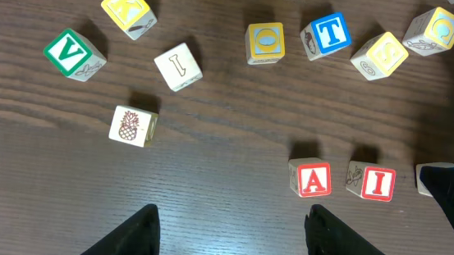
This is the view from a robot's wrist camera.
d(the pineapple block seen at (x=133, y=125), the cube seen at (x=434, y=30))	28 centimeters
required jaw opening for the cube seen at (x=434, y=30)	4 centimeters
